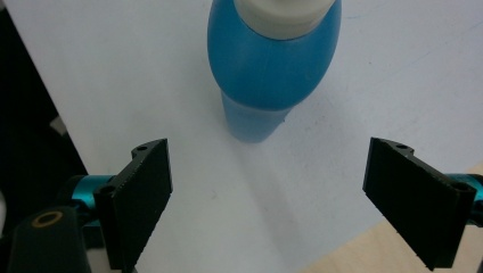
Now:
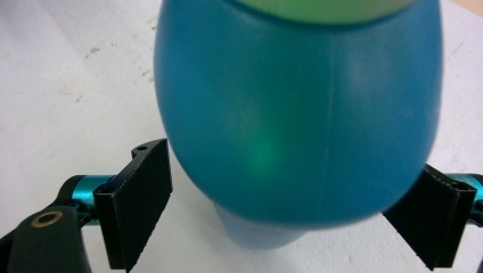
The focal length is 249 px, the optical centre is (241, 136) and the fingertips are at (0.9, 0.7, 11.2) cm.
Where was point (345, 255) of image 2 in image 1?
[304, 162]
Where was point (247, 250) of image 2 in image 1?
[244, 143]
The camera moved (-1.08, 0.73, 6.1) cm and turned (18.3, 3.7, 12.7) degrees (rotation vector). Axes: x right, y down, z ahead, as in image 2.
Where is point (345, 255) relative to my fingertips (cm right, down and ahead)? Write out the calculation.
Same point in image 1: (304, 162)
Lens distortion: small
Corrected for the turn = (304, 162) rotated by (-18.3, -3.7, -12.7) degrees = (305, 232)
Parallax in x = 305 - 345 = -40 px
Pixels from centre = 305 - 241 = 64 px
Depth = (focal length * move right - pixels from centre * move ahead) / parallax = (249 * (-1.08) - 64 * 6.1) / (-40) = (-268.92 - 390.4) / (-40) = -659.32 / (-40) = 16.5 cm
Right of the camera ≈ 7.0 cm
Down from the camera ≈ 8.0 cm
Offset = (right, down, depth) - fingertips = (7.0, 8.0, 16.5) - (0.9, 0.7, 11.2) = (6.1, 7.3, 5.3) cm
Between the fingers? no
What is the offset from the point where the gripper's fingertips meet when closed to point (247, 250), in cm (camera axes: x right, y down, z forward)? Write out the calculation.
Same point in image 1: (244, 143)
Lens distortion: small
Corrected for the turn = (244, 143) rotated by (-18.3, -3.7, -12.7) degrees = (238, 227)
Parallax in y = 227 - 250 = -23 px
Pixels from centre = 227 - 136 = 91 px
Depth = (focal length * move down - pixels from centre * move ahead) / parallax = (249 * 0.73 - 91 * 6.1) / (-23) = (181.77 - 555.1) / (-23) = -373.33 / (-23) = 16.2 cm
Right of the camera = (x - centre x) * depth / focal length = (247 - 241) * 16.2 / 249 = 0.4 cm
Down from the camera = (y - centre y) * depth / focal length = (250 - 136) * 16.2 / 249 = 7.4 cm
Offset = (right, down, depth) - fingertips = (0.4, 7.4, 16.2) - (0.9, 0.7, 11.2) = (-0.5, 6.7, 5.0) cm
Between the fingers? no
